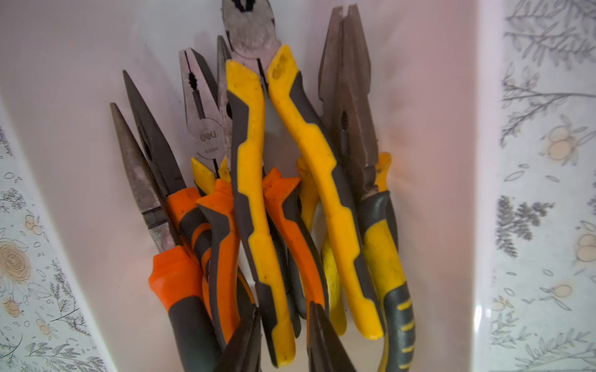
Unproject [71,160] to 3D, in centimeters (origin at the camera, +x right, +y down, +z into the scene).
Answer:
(-10.2, -1.4, 9.7)

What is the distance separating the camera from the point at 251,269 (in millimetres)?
90

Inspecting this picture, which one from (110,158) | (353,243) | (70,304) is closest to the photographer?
(353,243)

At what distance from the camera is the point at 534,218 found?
116 millimetres

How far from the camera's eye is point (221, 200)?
100mm

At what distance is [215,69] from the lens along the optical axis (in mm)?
118

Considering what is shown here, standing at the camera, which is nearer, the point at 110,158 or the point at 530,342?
the point at 110,158

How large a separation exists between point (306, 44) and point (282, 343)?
0.445 feet

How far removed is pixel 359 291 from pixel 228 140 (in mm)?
88

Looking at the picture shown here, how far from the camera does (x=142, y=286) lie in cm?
11.9

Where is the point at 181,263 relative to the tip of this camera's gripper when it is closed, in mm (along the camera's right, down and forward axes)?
(-54, -18, 8)

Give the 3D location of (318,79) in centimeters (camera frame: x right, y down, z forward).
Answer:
(1.4, -5.3, 10.3)

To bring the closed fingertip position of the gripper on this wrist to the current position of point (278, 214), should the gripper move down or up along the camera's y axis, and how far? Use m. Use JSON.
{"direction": "up", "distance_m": 0.041}

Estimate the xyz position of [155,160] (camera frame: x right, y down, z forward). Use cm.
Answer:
(-7.6, -1.7, 11.6)

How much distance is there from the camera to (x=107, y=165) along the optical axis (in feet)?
0.362

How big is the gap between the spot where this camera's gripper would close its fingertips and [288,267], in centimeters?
1.9

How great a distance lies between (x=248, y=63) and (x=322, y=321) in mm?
105

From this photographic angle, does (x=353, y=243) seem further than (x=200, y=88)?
No

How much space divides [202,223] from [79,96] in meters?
0.081

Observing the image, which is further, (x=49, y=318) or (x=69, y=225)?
(x=49, y=318)

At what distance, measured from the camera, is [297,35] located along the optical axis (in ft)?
0.365

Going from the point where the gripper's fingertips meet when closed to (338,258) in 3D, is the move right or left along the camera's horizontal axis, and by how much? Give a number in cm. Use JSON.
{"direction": "right", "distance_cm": 2.0}

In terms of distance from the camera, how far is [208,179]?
0.403 ft

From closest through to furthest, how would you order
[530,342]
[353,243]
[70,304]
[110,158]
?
1. [353,243]
2. [110,158]
3. [530,342]
4. [70,304]

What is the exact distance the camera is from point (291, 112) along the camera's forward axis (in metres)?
0.091

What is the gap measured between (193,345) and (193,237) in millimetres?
46

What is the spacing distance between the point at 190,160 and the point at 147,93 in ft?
0.141
